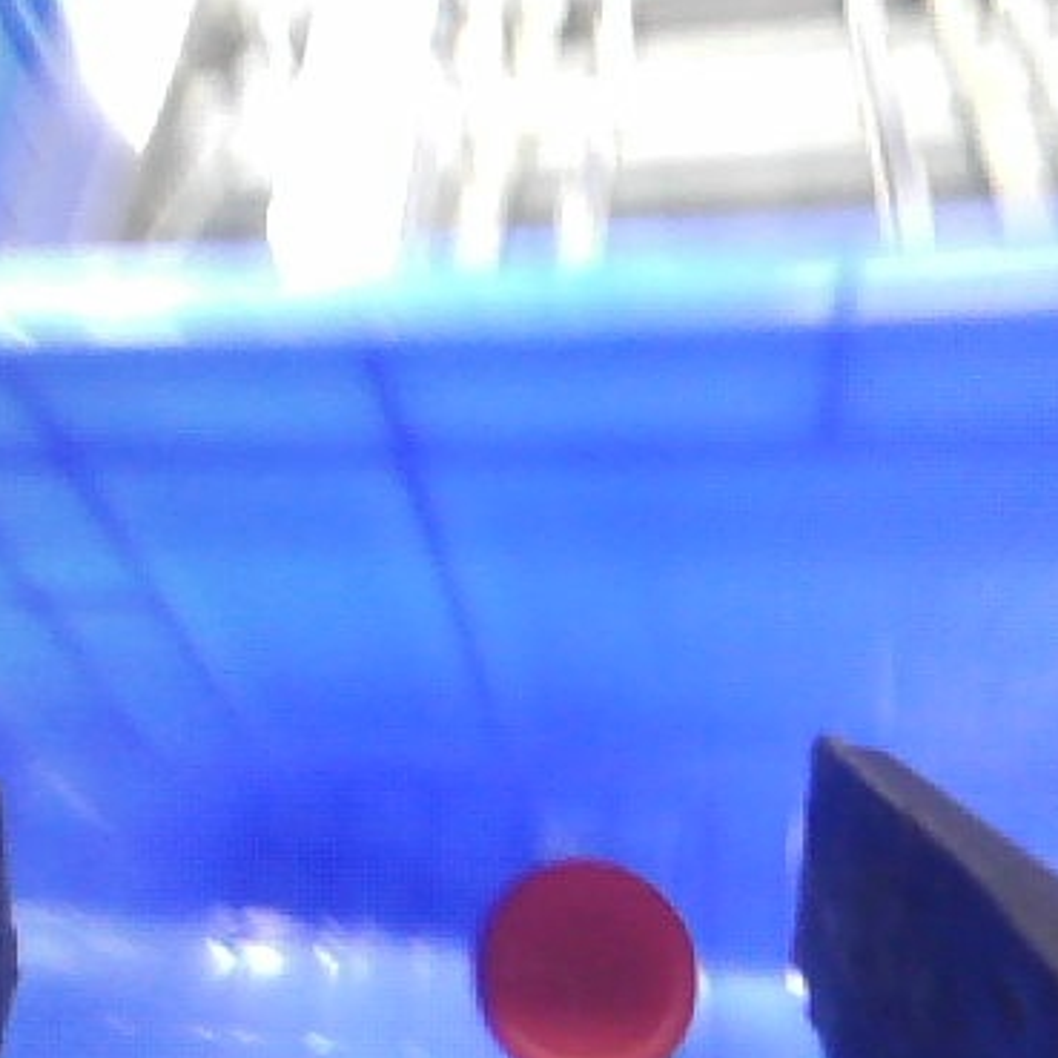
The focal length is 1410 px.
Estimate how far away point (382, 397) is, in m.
0.236
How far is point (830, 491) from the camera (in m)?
0.243
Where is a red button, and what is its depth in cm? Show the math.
Pixel: (586, 947)
Edge pixels: (480, 976), (695, 976)
Size in pixels = 695 - 480 = 215 px
True size: about 3.7 cm
Depth = focal length * true size / size in pixels = 1410 * 3.7 / 215 = 24.3 cm
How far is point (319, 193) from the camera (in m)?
0.518
